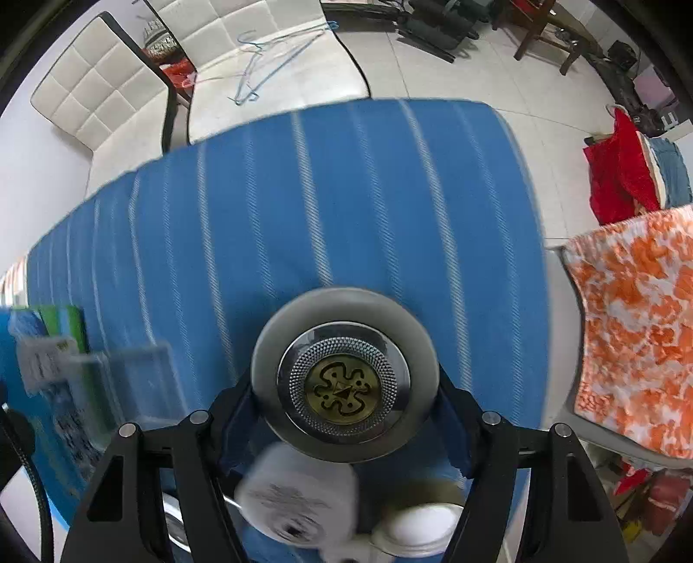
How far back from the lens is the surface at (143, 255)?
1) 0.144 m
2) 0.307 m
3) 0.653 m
1)
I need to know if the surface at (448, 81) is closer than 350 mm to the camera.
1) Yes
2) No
2)
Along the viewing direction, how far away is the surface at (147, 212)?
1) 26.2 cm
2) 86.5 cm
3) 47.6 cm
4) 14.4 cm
4)
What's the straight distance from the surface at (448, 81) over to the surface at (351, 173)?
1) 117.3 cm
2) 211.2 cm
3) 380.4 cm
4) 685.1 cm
1)
